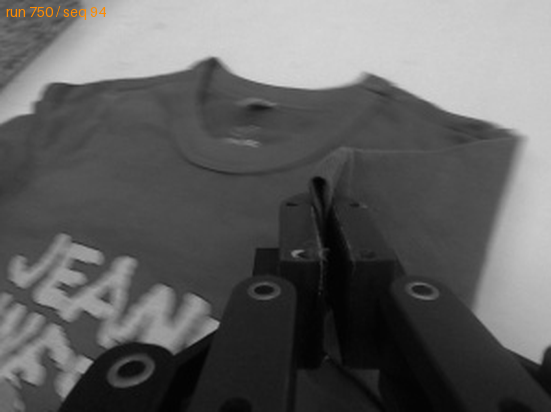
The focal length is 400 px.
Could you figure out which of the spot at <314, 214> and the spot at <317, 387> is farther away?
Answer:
the spot at <317, 387>
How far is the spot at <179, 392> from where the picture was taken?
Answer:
roughly 2.3 in
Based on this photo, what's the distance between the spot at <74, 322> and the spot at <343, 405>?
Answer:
roughly 5.5 in
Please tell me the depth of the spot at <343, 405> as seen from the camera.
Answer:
roughly 4.7 in
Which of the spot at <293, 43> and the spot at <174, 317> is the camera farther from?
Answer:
the spot at <293, 43>
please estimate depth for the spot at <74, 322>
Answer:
roughly 7.6 in
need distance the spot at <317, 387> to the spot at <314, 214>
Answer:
roughly 2.4 in
